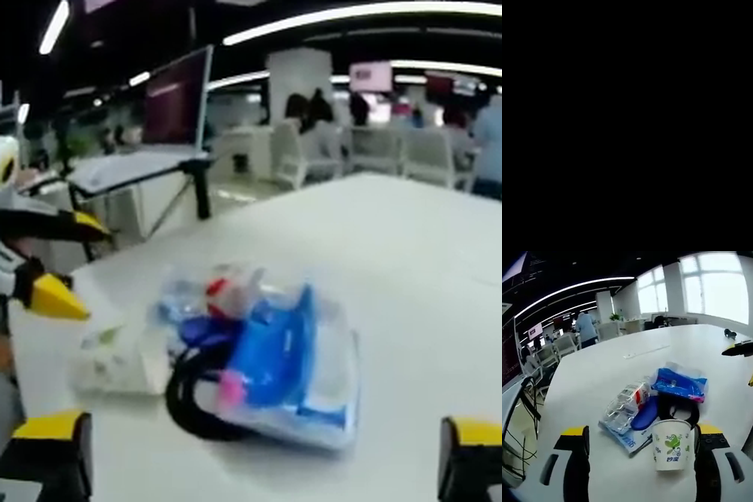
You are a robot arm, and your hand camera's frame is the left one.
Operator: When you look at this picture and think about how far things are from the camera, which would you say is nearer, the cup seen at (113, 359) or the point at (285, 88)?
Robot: cup seen at (113, 359)
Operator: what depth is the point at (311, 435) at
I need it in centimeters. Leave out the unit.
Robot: 18.2
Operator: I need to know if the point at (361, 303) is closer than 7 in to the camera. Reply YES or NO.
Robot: NO.
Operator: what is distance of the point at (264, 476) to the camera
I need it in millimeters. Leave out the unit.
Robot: 187
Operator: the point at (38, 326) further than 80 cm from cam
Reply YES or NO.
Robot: NO.
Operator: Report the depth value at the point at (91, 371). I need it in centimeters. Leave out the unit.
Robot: 24.2
